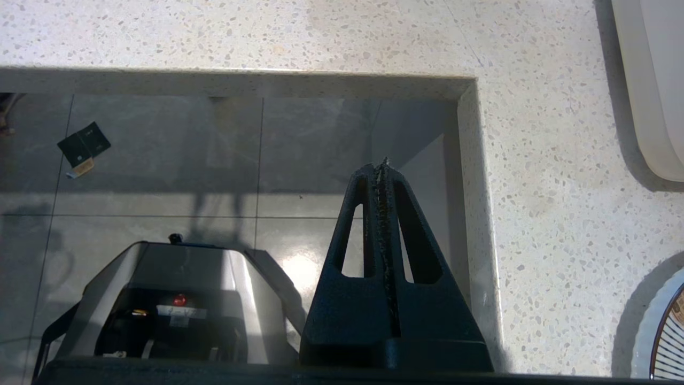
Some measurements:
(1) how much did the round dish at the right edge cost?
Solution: can't tell from the photo
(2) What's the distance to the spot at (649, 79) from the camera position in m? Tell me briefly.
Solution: Looks like 0.206 meters.
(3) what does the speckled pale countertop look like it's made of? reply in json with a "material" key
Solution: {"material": "stone or terrazzo-like composite"}
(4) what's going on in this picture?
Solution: a black gripper with its fingers together is pointing over the edge of a speckled pale counter, with a grey tiled floor and a silver and black device below, and parts of a white container and a round dish at the right.
